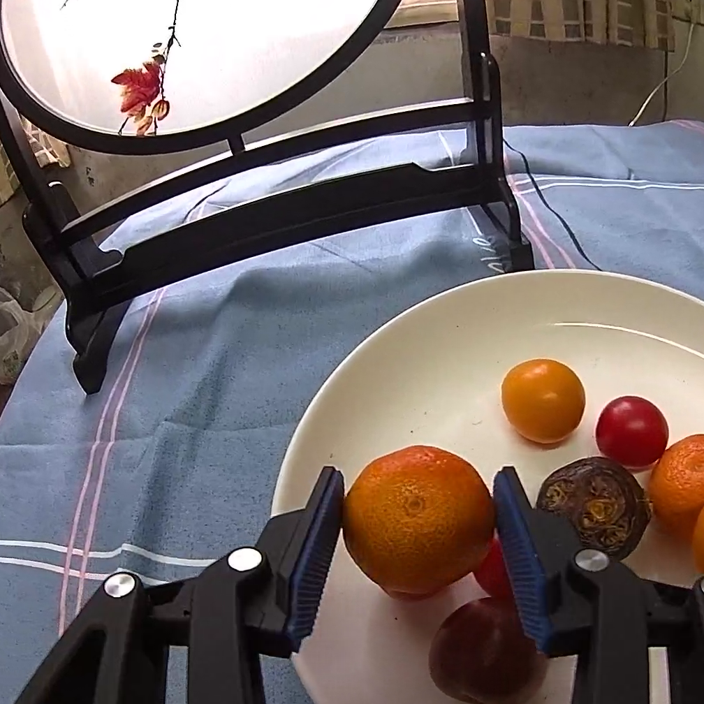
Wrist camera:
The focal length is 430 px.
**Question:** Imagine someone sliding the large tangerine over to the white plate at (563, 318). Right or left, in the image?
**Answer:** Right.

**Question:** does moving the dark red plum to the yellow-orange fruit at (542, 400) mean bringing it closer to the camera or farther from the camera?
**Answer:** Farther.

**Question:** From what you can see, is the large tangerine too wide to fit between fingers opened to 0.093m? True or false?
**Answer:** False.

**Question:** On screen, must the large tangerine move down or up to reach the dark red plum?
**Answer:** Down.

